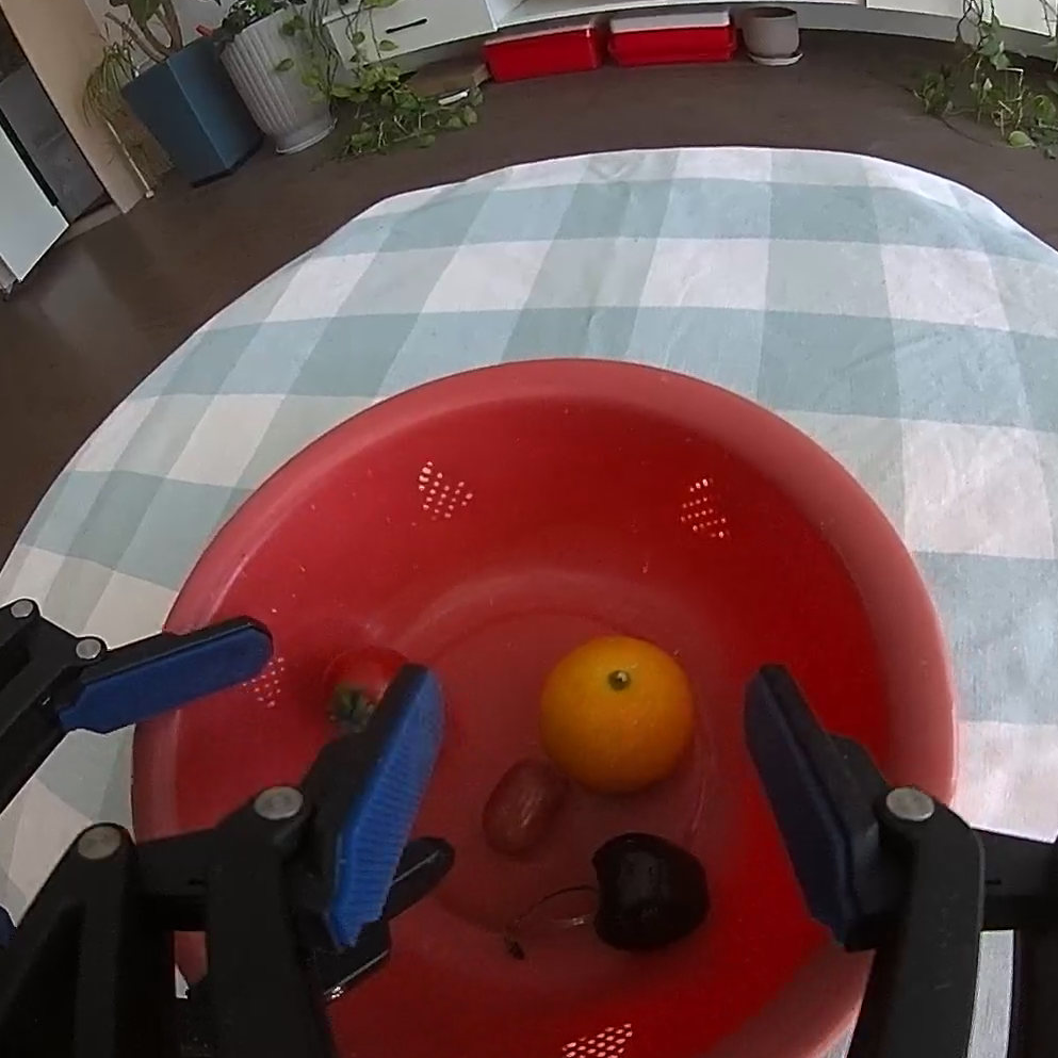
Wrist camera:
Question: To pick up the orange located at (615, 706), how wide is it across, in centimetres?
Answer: 3.6 centimetres.

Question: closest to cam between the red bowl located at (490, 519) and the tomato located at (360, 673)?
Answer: The tomato.

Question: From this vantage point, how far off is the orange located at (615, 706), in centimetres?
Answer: 14.4 centimetres.

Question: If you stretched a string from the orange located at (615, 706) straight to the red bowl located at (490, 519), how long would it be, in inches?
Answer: 3.1 inches.

